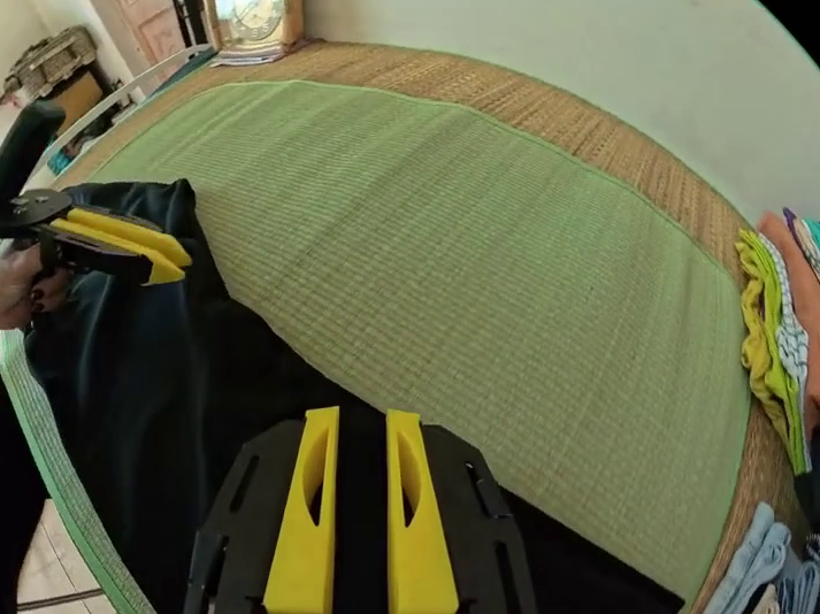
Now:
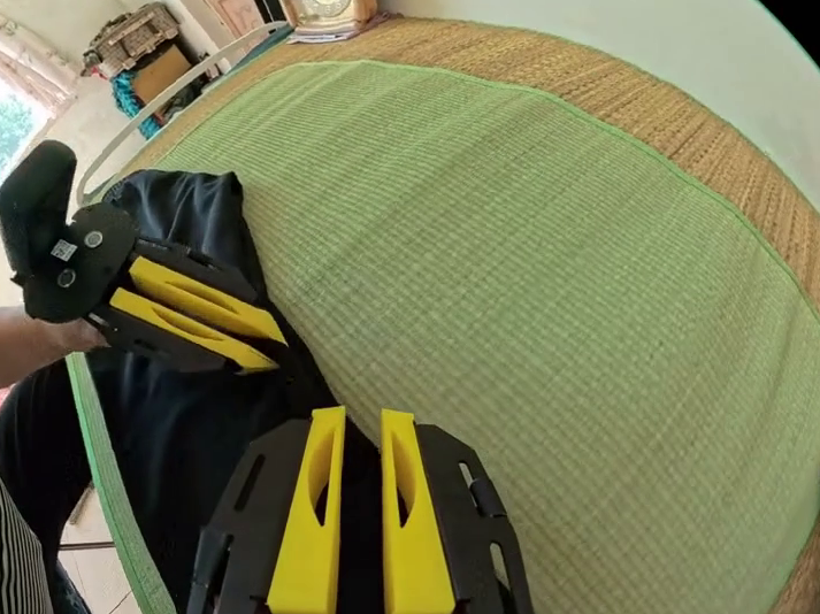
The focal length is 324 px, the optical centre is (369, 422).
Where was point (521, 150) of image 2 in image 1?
[455, 154]
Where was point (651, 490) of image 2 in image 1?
[612, 398]
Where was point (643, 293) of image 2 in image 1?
[571, 256]
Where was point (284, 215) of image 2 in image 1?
[243, 214]
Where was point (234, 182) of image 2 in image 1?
[187, 187]
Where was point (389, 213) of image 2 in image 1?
[349, 207]
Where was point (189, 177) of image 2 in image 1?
[136, 186]
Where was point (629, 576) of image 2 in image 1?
[617, 469]
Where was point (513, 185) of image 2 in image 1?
[454, 182]
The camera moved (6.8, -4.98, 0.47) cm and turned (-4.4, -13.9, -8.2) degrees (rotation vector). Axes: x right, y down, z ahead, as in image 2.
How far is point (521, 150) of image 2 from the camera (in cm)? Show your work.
Match in image 1: (455, 154)
Lens distortion: too large to triangulate
Depth by eye ≈ 25.2 cm
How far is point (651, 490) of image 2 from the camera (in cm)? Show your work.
Match in image 1: (612, 398)
Lens distortion: too large to triangulate
Depth by eye ≈ 17.2 cm
